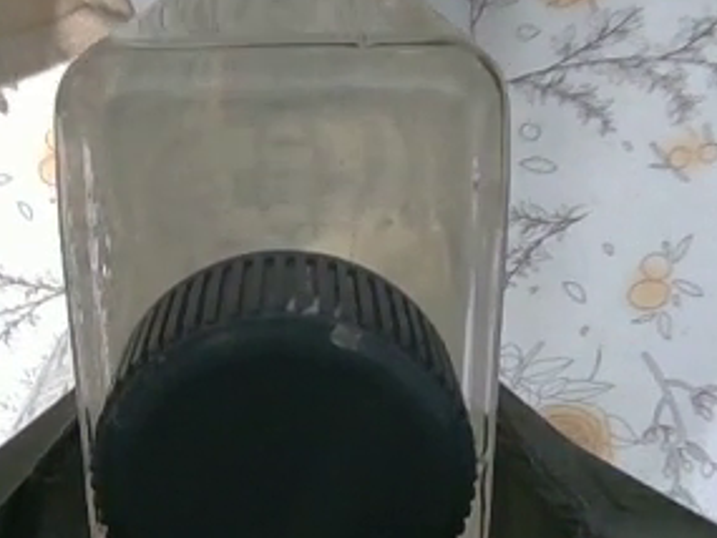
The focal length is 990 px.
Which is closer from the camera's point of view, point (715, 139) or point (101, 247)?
point (101, 247)

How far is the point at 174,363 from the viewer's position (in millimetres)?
88

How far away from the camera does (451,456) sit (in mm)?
93

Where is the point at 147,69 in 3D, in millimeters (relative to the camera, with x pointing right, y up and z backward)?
(-21, 20, -98)

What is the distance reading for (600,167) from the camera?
1.026 ft

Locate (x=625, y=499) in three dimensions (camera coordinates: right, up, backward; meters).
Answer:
(0.025, -0.022, -0.095)

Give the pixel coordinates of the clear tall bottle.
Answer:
(277, 182)

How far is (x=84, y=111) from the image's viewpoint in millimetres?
99

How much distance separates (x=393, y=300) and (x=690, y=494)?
29.9cm

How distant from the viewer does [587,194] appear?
0.316 meters

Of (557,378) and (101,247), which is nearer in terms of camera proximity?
(101,247)

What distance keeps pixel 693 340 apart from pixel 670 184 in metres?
0.057

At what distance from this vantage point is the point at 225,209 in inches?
3.98

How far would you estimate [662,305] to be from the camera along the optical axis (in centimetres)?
33.2

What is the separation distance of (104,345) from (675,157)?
244mm

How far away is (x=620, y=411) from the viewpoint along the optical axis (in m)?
0.346

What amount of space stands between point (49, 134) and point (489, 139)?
8.95 inches

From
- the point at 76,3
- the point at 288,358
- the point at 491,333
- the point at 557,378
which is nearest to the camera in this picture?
the point at 288,358
